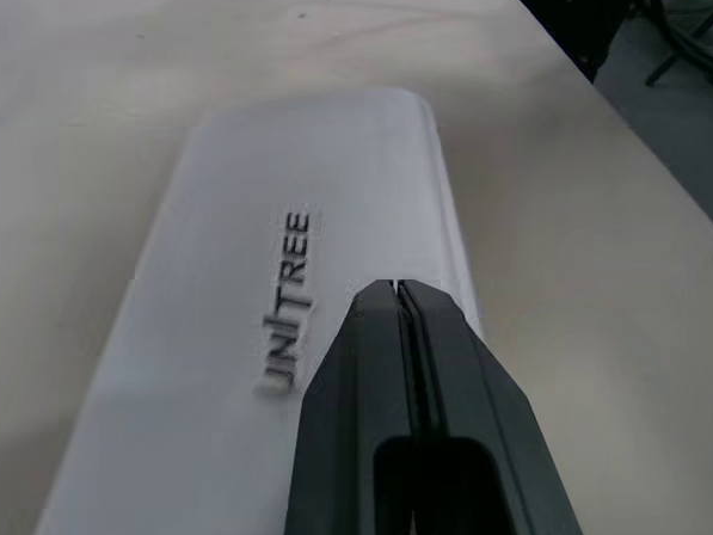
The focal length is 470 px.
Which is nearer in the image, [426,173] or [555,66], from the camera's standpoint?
[426,173]

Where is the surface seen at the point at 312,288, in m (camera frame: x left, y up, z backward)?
(0.010, -0.005, -0.106)

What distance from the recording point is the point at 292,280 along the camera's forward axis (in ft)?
0.356

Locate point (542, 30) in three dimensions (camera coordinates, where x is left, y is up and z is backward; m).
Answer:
(-0.102, 0.131, -0.254)

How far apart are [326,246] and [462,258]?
0.037 metres

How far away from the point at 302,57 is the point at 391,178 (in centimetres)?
14.8

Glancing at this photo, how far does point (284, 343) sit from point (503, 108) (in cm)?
16.1

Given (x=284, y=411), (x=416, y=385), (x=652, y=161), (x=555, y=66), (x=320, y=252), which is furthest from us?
(x=555, y=66)

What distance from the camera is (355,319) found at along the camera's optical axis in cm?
7.5

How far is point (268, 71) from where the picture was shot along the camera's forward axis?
238 millimetres

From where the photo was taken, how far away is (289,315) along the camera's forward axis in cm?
10.2

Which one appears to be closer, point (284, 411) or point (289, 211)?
point (284, 411)

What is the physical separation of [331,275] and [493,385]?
0.052m

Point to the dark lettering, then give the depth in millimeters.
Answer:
[286, 301], 105 millimeters

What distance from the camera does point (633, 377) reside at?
0.122 meters

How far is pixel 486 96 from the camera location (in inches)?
8.41

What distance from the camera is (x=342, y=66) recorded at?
237 mm

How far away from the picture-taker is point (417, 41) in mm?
250
